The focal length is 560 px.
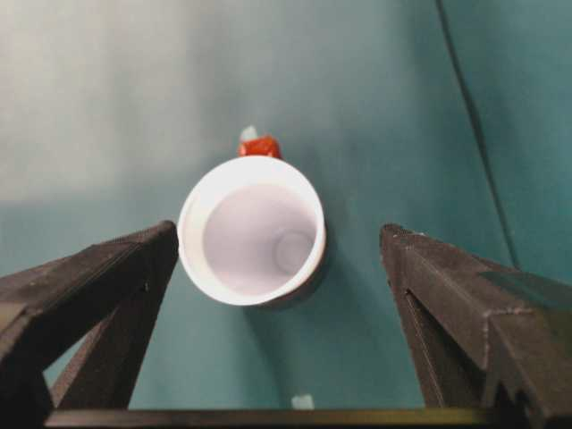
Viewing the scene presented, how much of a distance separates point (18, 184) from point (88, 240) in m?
0.07

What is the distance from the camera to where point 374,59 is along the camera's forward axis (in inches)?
15.74

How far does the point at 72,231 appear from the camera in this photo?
15.37 inches

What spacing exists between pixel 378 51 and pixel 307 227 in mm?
145

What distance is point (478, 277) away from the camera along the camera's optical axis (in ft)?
0.26

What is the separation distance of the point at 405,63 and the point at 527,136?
99 mm

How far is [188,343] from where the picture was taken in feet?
1.20

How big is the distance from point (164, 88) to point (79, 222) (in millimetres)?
115

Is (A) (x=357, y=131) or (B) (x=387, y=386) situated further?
(A) (x=357, y=131)

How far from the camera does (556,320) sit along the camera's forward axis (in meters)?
0.06

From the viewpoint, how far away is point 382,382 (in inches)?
13.81

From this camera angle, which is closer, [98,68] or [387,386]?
[387,386]

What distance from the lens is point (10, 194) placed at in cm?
40.1

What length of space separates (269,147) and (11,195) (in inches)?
8.31

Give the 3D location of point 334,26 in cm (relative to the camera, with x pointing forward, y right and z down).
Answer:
(40.8, 2.7, -15.8)

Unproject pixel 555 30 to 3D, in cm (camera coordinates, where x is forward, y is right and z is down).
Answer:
(39.4, 18.4, -15.0)

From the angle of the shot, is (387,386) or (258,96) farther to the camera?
(258,96)

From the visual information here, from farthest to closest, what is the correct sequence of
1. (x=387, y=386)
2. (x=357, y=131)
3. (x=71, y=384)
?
(x=357, y=131) → (x=387, y=386) → (x=71, y=384)

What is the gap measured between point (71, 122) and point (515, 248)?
0.33 m

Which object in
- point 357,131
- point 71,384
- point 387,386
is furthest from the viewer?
point 357,131

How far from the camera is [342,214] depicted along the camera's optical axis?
37.7 cm

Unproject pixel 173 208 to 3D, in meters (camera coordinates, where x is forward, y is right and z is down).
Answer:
(0.388, -0.085, -0.022)

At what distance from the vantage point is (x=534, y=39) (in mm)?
394
